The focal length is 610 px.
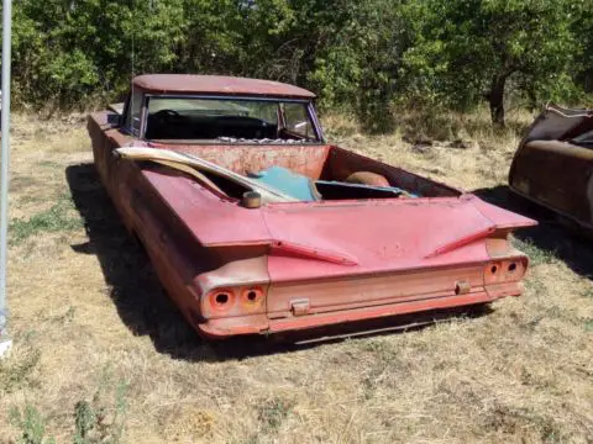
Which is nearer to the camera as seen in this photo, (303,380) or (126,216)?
(303,380)

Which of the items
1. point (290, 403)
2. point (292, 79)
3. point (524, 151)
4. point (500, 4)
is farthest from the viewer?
point (292, 79)

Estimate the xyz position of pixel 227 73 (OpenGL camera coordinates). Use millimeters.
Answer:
(-1467, 3182, -13086)

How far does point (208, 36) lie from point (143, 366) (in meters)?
10.4

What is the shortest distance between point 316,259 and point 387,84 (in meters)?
9.54

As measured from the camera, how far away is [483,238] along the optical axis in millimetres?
3652

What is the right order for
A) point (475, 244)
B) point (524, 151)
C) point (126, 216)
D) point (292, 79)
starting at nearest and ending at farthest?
point (475, 244), point (126, 216), point (524, 151), point (292, 79)

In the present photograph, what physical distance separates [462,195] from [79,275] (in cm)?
274

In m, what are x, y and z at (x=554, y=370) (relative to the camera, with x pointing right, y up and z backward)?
(1.46, -0.84, -3.52)

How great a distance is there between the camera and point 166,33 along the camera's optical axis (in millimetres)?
11649

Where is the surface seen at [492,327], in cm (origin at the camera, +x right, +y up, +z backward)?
(126, -68, -399)

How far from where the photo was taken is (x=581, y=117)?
6.77 meters

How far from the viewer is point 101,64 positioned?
476 inches

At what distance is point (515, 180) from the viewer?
6771mm

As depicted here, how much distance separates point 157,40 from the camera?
11830 mm

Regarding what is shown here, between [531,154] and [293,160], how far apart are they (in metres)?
2.84

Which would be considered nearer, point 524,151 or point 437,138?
point 524,151

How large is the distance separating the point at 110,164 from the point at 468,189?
468 centimetres

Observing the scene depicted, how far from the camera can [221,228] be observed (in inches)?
119

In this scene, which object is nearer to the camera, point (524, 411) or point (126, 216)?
point (524, 411)

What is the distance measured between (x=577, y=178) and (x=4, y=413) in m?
5.09

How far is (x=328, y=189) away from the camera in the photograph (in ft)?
15.0

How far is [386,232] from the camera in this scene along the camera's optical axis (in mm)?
3401
